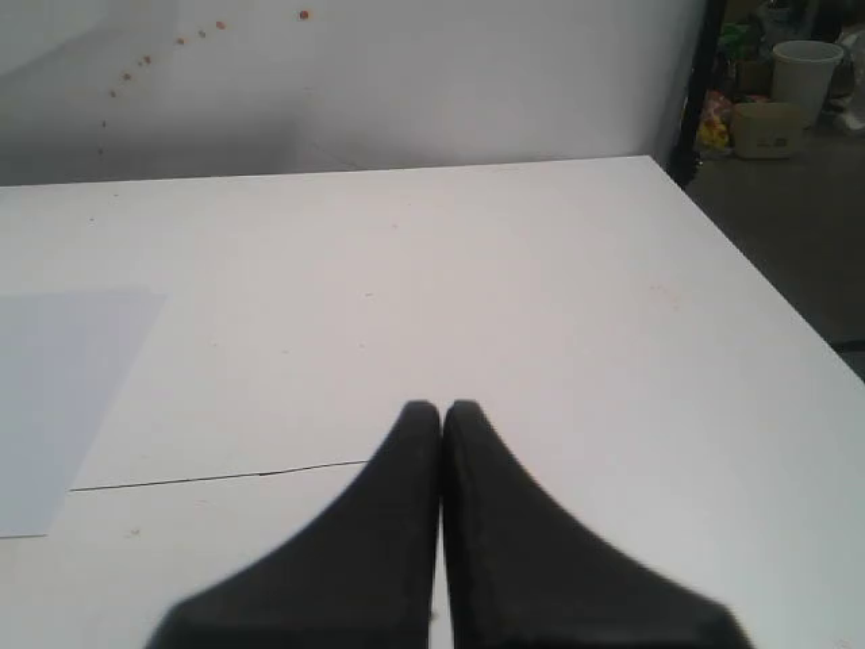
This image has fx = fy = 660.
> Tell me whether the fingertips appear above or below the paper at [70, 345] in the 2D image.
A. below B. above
A
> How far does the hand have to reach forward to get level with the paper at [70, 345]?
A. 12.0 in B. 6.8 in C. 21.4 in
A
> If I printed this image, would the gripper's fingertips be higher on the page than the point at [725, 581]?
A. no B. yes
B
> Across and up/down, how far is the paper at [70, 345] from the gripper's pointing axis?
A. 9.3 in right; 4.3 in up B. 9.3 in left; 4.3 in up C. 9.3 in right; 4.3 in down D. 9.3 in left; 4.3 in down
D
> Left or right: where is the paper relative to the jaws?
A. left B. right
A
